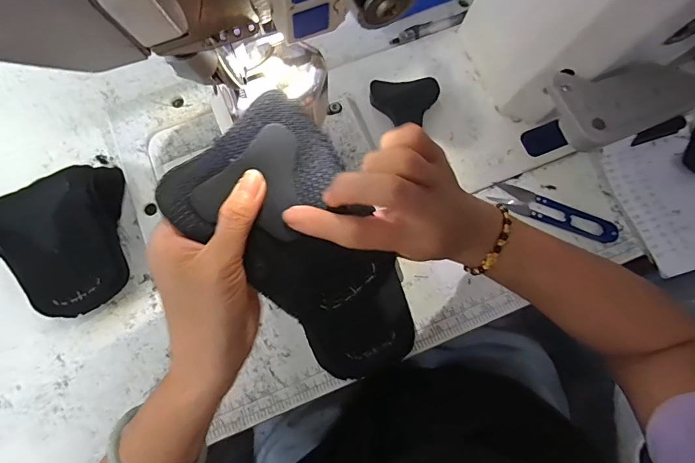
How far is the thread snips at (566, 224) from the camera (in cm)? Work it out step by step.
Endpoints: (494, 185), (618, 233)
Real size ≈ 13.2 cm
Size in the image = √((618 − 494)² + (233 − 185)²) = 133 px
Focal length ≈ 420 px
Distance from the camera = focal length × real size / size in the image = 420 × 13.2 / 133 = 41.7 cm
